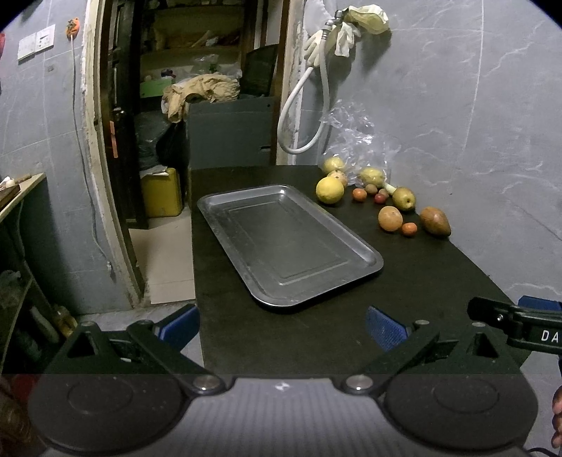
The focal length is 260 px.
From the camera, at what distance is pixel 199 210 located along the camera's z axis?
1.366 ft

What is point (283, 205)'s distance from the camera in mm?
458

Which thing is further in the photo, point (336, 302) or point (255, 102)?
point (255, 102)

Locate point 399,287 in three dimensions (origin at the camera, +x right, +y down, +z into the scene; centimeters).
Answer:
(15.6, 6.1, 32.3)

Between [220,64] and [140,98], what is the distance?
68.7cm

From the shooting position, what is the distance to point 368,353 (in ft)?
0.787

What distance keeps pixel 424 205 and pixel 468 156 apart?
0.157m

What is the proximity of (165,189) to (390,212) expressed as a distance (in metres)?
1.615

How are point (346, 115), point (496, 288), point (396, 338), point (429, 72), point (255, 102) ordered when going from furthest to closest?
point (255, 102) → point (346, 115) → point (429, 72) → point (496, 288) → point (396, 338)

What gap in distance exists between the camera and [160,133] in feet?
5.169

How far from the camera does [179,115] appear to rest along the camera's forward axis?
138.5cm

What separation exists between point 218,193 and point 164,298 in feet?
3.200

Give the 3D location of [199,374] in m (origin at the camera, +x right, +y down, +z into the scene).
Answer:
(-0.023, 0.036, 0.061)

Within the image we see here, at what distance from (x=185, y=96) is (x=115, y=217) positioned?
2.861ft

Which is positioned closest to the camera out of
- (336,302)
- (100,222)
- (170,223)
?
(336,302)

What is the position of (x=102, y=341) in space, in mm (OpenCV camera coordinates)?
(-62, 34, 69)

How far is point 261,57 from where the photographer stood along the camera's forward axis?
1.318 m

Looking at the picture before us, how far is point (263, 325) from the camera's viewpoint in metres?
0.261

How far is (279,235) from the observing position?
38.2 centimetres

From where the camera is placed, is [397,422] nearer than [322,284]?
Yes

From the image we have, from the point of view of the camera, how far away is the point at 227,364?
8.58 inches

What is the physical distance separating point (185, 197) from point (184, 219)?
16.9 cm

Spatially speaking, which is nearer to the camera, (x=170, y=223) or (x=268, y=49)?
(x=268, y=49)
